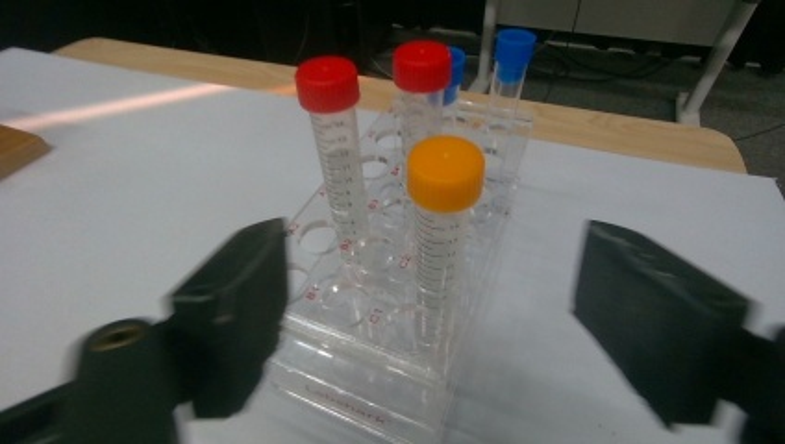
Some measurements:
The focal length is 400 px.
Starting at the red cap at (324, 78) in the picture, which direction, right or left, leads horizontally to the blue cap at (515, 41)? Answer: right
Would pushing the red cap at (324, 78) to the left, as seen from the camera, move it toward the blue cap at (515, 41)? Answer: no
